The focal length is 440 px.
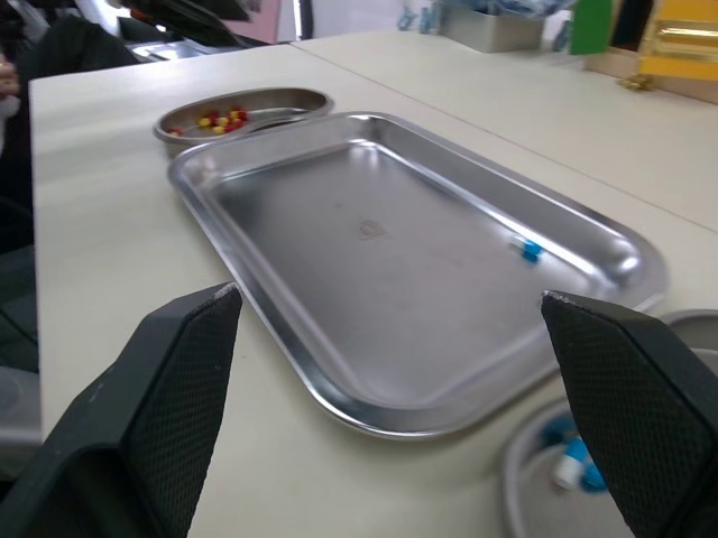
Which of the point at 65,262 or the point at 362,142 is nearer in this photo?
the point at 65,262

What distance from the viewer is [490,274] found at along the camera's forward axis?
0.26 metres

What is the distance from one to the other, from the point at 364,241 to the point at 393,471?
0.16 metres

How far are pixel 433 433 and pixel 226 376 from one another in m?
0.09

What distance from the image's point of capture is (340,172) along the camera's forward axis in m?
0.36

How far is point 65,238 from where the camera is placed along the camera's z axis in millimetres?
301

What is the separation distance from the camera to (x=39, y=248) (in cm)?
29.3

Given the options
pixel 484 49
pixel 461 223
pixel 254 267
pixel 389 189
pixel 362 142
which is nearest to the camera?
pixel 254 267

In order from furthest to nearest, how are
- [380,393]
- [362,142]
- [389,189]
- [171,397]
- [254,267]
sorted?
[362,142] → [389,189] → [254,267] → [380,393] → [171,397]

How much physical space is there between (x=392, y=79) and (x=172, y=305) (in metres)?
0.56

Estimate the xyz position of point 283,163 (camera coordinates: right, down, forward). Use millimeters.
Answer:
(-64, -93, 378)

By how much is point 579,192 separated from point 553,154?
70 mm

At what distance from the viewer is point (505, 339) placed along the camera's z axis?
0.708ft

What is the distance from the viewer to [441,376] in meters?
0.20

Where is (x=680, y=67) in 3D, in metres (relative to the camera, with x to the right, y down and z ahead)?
(0.353, -0.221, 0.467)

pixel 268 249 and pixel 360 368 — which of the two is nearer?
pixel 360 368

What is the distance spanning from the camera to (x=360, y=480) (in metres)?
0.16

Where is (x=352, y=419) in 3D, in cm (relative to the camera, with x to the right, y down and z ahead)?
(-0.2, 5.6, 16.2)

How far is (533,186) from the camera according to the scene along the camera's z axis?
29.3cm

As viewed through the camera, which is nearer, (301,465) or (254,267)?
(301,465)

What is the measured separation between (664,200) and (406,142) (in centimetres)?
20.2

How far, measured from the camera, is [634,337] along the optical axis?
0.235 ft

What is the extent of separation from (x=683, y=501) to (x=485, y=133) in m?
0.40
